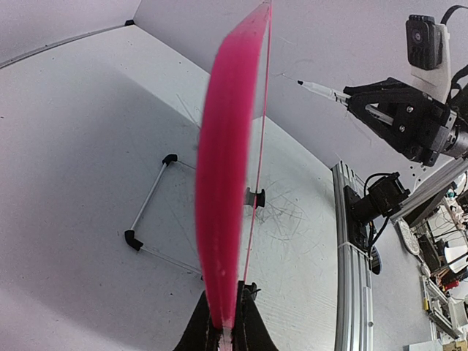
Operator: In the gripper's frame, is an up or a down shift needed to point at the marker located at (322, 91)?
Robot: Up.
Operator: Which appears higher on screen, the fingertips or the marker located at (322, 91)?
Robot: The marker located at (322, 91).
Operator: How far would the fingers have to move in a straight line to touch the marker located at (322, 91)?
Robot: 7.4 in.
